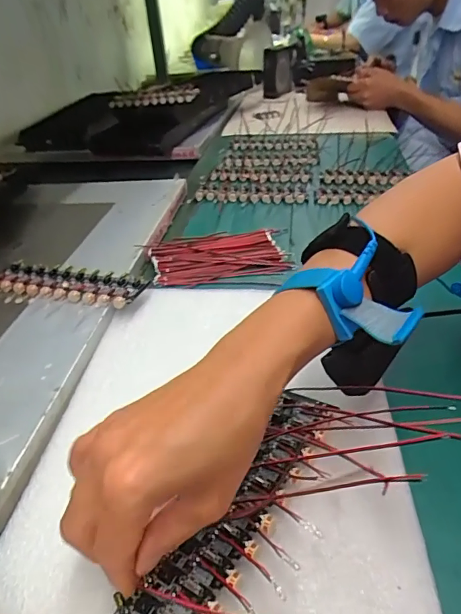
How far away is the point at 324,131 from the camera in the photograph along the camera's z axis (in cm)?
85.0

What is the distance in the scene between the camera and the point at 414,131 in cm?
114.5

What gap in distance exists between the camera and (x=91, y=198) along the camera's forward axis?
0.621 metres

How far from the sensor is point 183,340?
363 millimetres

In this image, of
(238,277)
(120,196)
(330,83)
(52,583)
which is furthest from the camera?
(330,83)

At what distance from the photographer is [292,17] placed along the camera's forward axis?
7.262ft

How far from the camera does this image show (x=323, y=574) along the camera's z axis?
21.1 centimetres

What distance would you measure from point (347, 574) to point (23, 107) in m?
1.315

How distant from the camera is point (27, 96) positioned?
1.169 metres

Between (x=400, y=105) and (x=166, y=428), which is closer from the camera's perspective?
(x=166, y=428)

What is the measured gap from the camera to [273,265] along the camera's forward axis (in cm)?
47.3

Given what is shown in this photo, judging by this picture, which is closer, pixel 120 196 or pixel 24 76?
pixel 120 196

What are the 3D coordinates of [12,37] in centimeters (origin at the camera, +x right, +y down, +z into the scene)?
(-48.9, -60.5, 100.0)

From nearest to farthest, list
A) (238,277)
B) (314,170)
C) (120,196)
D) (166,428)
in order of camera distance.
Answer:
1. (166,428)
2. (238,277)
3. (120,196)
4. (314,170)

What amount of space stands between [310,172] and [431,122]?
0.676m

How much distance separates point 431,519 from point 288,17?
243.2 centimetres

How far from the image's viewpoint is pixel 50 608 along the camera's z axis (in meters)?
0.207

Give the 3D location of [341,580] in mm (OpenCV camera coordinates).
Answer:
(52, 128, 209)

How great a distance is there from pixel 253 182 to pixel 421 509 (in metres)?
0.534

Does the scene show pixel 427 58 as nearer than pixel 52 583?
No

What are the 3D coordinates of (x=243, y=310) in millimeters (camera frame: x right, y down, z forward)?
(11, 3, 389)

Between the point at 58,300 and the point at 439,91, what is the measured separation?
1139 millimetres

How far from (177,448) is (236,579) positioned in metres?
0.078
